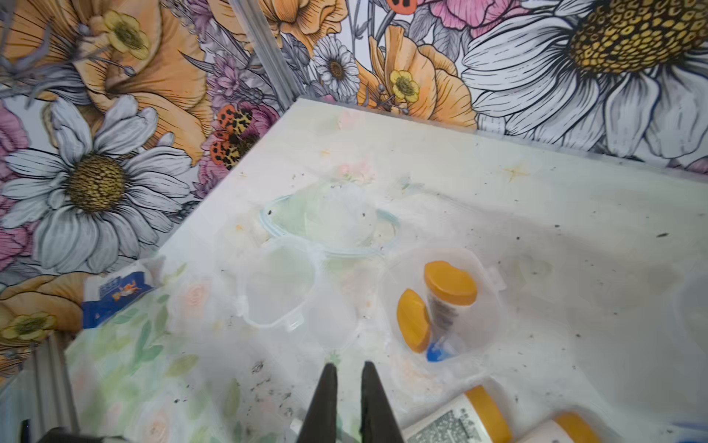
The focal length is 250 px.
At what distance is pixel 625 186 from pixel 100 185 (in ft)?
2.73

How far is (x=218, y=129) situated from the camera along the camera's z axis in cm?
59.6

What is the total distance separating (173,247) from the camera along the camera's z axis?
0.52 m

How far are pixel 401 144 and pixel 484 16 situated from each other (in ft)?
0.61

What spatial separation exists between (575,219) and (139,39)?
72.8 centimetres

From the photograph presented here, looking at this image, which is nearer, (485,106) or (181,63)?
(485,106)

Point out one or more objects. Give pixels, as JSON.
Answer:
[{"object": "cup", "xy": [487, 318]}]

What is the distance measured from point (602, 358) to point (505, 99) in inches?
13.02

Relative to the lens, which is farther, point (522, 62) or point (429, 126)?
point (429, 126)

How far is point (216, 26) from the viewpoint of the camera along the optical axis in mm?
519

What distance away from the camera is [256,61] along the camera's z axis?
23.60 inches

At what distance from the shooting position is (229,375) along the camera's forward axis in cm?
34.1

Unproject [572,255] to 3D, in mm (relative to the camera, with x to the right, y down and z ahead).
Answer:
(253, 25, 277)

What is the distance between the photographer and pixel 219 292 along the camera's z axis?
0.42 metres

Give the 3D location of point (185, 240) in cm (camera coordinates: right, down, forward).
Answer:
(-33.7, 1.7, 51.6)

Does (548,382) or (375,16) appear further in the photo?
(375,16)

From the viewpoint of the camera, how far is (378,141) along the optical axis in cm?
46.7

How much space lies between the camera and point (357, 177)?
17.36 inches
